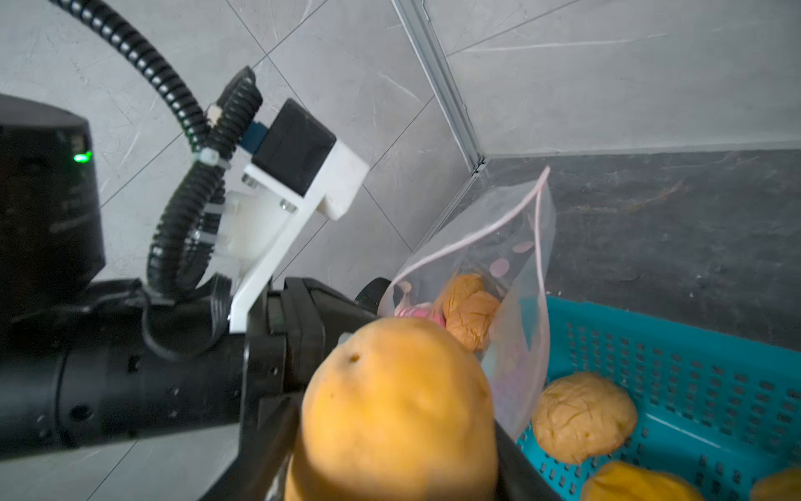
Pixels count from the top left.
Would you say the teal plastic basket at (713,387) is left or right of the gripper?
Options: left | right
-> right
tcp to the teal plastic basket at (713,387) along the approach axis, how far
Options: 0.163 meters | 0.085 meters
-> 0.085 meters
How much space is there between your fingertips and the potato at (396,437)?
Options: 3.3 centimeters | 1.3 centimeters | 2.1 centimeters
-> 3.3 centimeters
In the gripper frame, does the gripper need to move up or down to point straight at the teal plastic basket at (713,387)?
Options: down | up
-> down
